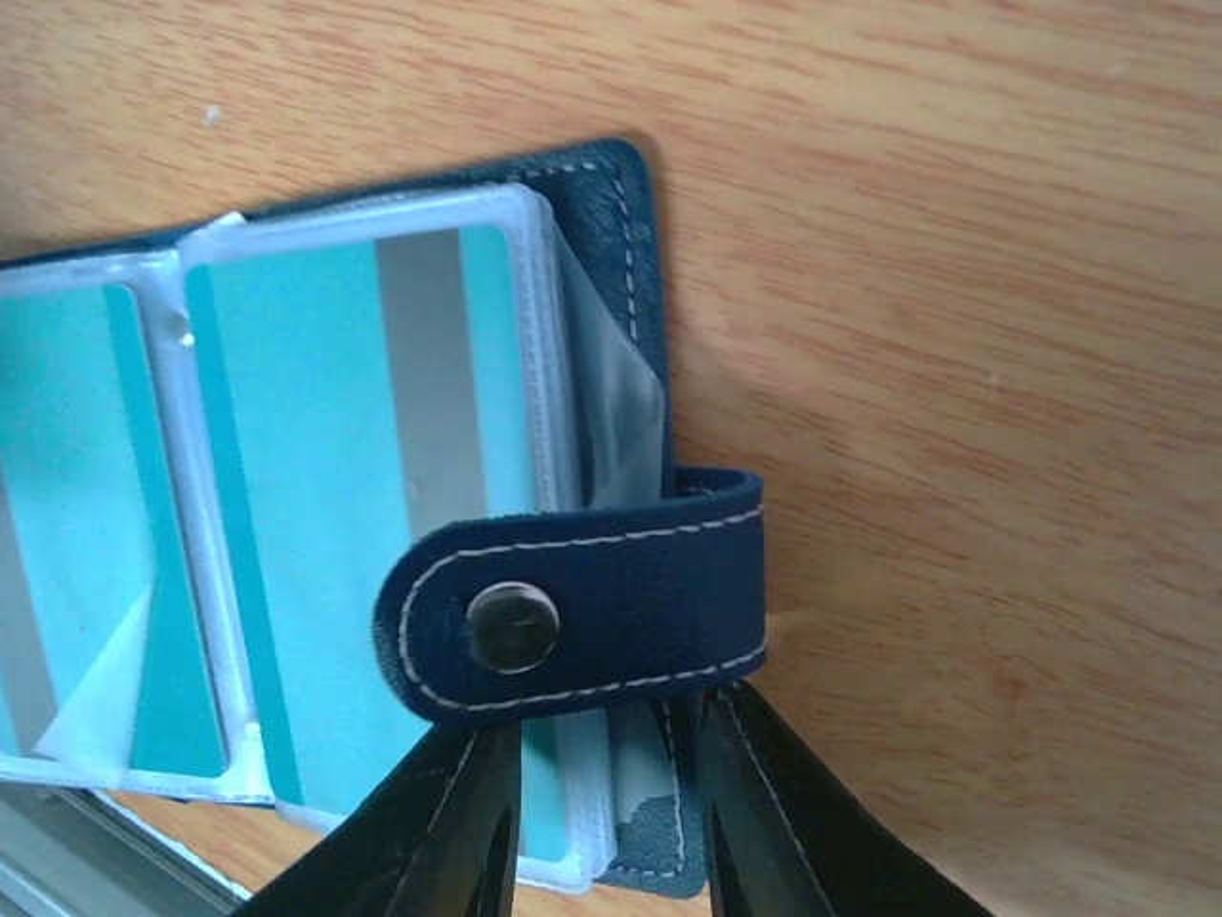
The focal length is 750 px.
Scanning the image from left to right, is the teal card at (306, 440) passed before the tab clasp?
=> yes
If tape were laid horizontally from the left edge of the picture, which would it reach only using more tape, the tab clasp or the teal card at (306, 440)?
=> the tab clasp
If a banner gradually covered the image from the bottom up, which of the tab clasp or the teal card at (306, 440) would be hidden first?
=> the tab clasp
